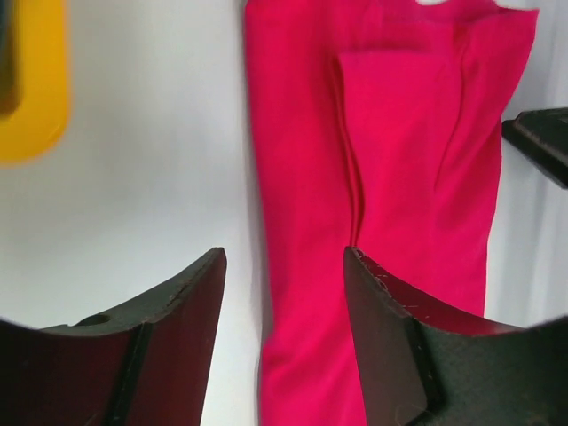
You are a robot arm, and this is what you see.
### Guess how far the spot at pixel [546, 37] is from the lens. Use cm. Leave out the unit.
33.1

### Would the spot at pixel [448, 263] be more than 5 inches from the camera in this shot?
Yep

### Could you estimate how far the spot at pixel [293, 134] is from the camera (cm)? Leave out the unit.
19.1

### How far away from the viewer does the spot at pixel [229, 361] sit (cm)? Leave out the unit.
19.1

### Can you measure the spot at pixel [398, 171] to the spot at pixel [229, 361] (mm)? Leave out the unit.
157

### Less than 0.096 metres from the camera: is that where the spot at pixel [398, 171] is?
Nope

